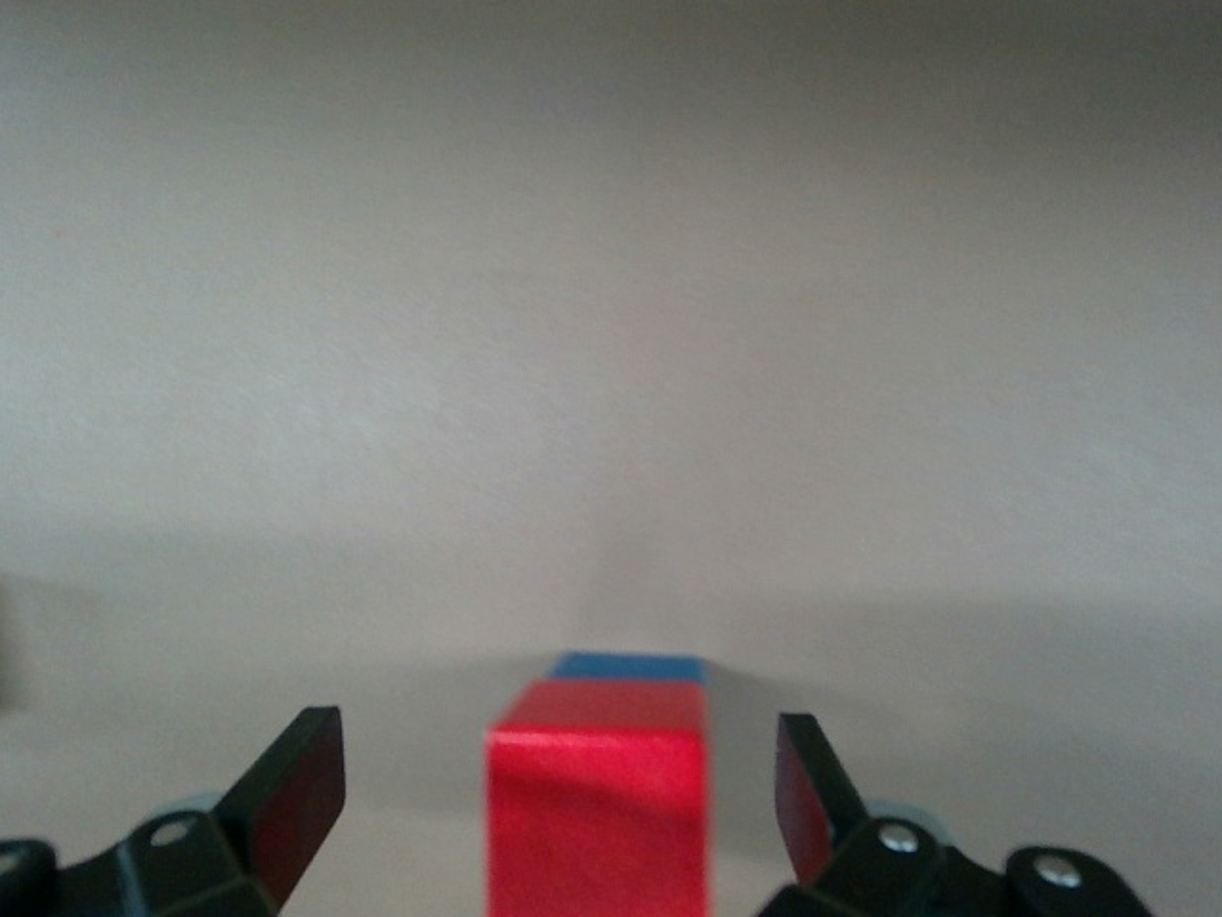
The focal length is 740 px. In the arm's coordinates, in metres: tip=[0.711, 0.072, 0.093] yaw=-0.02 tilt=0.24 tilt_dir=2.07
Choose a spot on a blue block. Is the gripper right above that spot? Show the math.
Blue block: pixel (634, 667)
Spot straight below the gripper: (577, 716)
Gap right in the image ≈ 0.007 m
Gap up in the image ≈ -0.001 m
Image right, in the arm's axes = (cos(yaw), sin(yaw)) = (cos(-0.02), sin(-0.02)) = (1.000, -0.020)
Image up, in the arm's axes = (-sin(yaw), cos(yaw)) = (0.020, 1.000)
Move = gap right · image right + gap up · image up = 0.007 · (1.000, -0.020) + (-0.001) · (0.020, 1.000) = (0.007, -0.001) m
Goal = tip + move = (0.711, 0.072) + (0.007, -0.001) = (0.718, 0.071) m
Distance to move = √(0.007² + (-0.001)²) = 0.007 m
Lined up (within 0.02 m)? 0.007 < 0.02, so yes
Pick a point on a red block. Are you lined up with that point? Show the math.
Red block: pixel (596, 763)
Spot straight below the gripper: (577, 716)
Gap right in the image ≈ 0.005 m
Gap up in the image ≈ -0.008 m
Image right, in the arm's axes = (cos(yaw), sin(yaw)) = (cos(-0.02), sin(-0.02)) = (1.000, -0.020)
Image up, in the arm's axes = (-sin(yaw), cos(yaw)) = (0.020, 1.000)
Move = gap right · image right + gap up · image up = 0.005 · (1.000, -0.020) + (-0.008) · (0.020, 1.000) = (0.005, -0.008) m
Goal = tip + move = (0.711, 0.072) + (0.005, -0.008) = (0.716, 0.064) m
Distance to move = √(0.005² + (-0.008)²) = 0.009 m
Lined up (within 0.02 m)? 0.009 < 0.02, so yes
